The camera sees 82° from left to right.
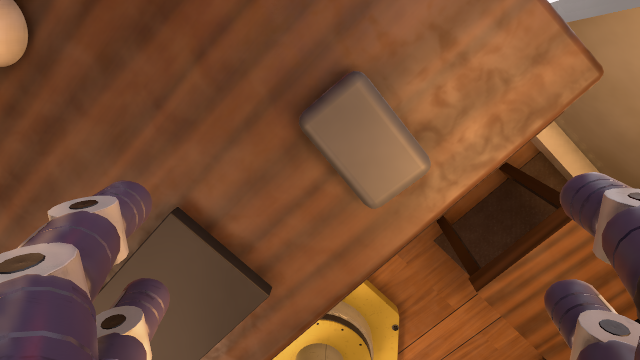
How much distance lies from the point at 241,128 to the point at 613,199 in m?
0.356

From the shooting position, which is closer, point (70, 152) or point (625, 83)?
point (70, 152)

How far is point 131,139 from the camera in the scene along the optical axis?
43.7cm

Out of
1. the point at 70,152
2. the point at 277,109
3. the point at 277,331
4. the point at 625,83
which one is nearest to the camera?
the point at 277,109

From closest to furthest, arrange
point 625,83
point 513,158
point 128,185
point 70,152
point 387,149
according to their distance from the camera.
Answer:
point 128,185
point 387,149
point 70,152
point 625,83
point 513,158

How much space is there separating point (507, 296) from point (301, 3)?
2.578 feet

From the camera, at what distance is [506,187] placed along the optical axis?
119.0 centimetres

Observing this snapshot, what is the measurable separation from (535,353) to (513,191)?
0.660m

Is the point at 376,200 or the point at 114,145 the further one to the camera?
the point at 114,145

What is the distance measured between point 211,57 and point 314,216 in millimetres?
217

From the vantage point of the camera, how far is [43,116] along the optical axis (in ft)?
1.431

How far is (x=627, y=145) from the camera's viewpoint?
796 mm

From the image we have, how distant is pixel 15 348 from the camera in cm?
7.1

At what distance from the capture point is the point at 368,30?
386mm

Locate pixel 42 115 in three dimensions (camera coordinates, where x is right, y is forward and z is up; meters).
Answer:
(-0.329, 0.436, 0.077)

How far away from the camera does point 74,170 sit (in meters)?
0.454

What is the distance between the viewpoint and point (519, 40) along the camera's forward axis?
38.0 centimetres

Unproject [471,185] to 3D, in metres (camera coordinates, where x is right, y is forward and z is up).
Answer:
(0.177, 0.428, -0.006)

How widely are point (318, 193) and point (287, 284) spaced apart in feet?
0.436

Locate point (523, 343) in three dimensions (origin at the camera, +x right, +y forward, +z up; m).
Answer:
(0.754, 1.362, -0.606)

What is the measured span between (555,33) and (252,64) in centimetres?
31.7

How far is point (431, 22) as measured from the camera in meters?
0.380

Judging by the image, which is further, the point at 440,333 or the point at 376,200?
the point at 440,333
